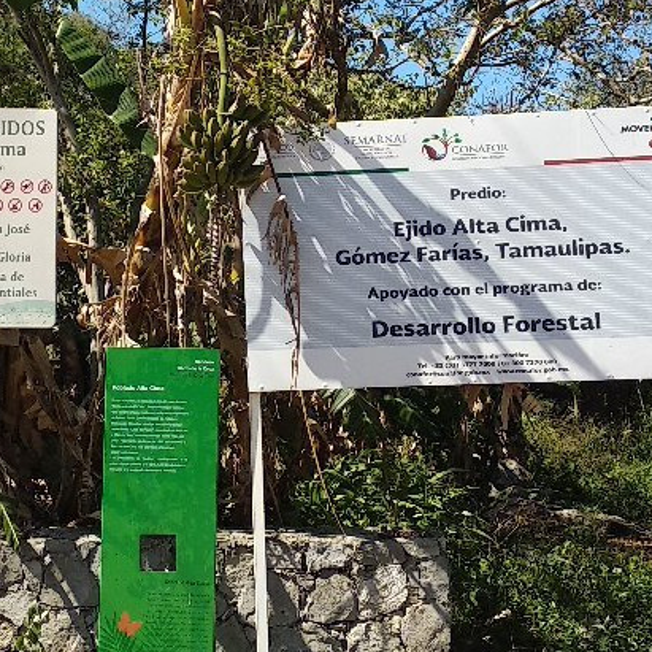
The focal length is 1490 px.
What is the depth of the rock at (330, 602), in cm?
714.1
